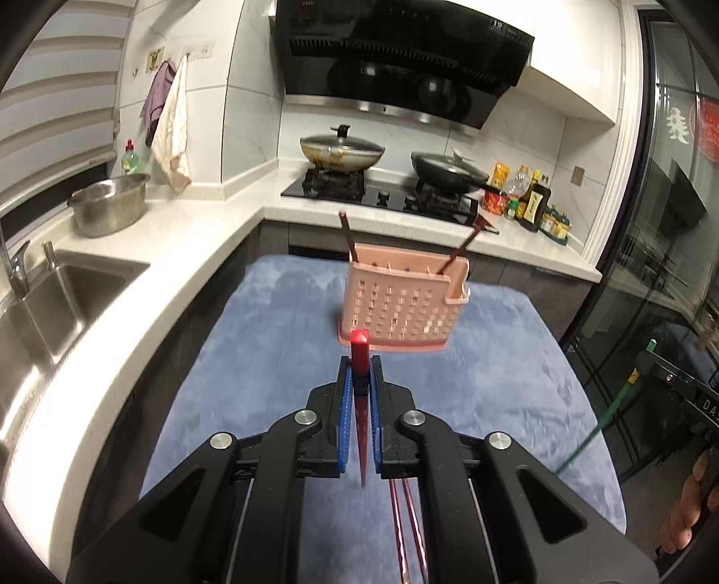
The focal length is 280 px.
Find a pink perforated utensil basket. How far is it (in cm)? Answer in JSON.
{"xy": [408, 307], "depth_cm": 38.7}
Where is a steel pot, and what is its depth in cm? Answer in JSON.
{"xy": [338, 152], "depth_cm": 82.0}
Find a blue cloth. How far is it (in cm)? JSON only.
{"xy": [503, 373], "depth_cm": 41.9}
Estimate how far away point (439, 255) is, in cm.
41.7
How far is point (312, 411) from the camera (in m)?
0.079
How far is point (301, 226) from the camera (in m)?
0.778
